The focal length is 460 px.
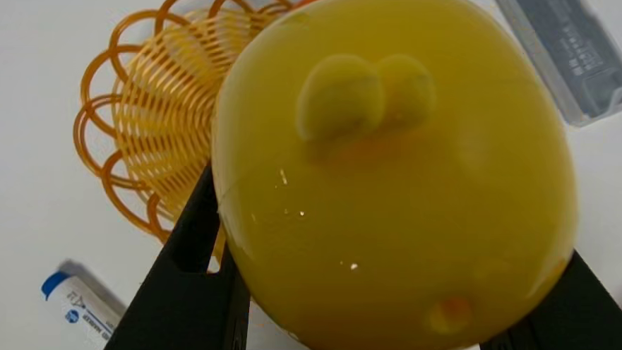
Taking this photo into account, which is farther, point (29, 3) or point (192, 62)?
point (29, 3)

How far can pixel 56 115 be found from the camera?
10.15 inches

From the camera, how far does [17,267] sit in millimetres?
242

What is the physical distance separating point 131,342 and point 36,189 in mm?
214

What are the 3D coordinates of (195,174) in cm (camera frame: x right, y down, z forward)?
(-5.4, 0.0, 21.4)

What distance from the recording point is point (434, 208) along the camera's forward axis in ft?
0.228

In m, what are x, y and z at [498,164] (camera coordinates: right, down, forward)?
(0.029, -0.002, 0.071)

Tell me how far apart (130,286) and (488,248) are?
20.8cm

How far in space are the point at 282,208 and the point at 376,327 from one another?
2.3 cm

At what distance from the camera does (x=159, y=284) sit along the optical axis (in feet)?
0.277

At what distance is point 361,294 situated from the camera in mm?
70

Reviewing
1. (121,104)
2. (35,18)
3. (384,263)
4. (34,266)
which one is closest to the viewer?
(384,263)

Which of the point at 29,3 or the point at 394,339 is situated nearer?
the point at 394,339

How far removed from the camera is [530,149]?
0.074m

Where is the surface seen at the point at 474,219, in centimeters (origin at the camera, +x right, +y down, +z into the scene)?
(2.5, 0.7, 6.9)

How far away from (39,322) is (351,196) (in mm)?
230

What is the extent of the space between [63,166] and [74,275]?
6.2 centimetres

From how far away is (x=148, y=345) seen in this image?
2.94 inches

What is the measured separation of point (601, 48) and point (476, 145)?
20.6 centimetres

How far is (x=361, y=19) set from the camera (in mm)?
80

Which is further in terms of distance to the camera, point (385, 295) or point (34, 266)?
point (34, 266)

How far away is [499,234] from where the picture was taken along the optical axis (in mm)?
70

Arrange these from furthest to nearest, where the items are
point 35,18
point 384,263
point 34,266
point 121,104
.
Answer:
1. point 35,18
2. point 34,266
3. point 121,104
4. point 384,263
